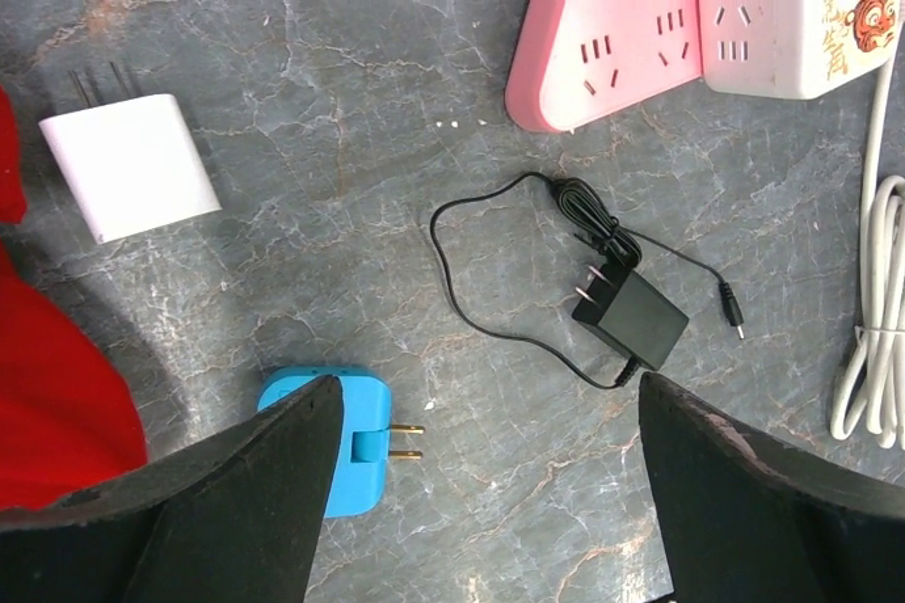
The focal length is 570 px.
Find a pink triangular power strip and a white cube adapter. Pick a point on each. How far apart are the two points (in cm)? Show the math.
Pink triangular power strip: pixel (607, 51), depth ≈ 24.4 cm
White cube adapter: pixel (121, 143), depth ≈ 18.8 cm
Gap in the image plane ≈ 18.3 cm
Depth gap = 24.4 − 18.8 = 5.6 cm
Total distance = √(gap in the image plane² + depth gap²) = √(18.3² + 5.6²) = 19.1 cm
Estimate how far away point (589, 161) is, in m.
0.287
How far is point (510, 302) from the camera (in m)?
0.283
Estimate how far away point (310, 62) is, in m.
0.230
